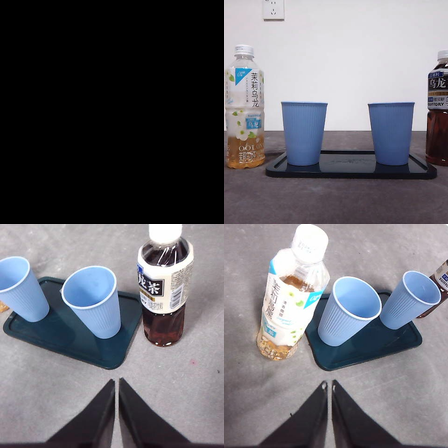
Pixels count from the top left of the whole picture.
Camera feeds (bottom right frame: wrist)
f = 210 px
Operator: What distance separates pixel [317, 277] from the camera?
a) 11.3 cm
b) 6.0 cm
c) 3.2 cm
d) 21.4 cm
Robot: d)
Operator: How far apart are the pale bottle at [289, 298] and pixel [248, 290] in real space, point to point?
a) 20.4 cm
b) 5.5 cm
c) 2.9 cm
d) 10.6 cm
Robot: a)
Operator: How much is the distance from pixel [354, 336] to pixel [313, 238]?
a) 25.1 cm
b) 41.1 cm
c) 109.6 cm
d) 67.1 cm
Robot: a)
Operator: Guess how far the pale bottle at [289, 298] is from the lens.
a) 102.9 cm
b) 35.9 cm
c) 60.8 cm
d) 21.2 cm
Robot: d)
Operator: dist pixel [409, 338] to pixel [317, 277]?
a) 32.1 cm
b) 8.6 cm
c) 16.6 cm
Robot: a)
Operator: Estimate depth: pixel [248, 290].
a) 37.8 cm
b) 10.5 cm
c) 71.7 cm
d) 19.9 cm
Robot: a)
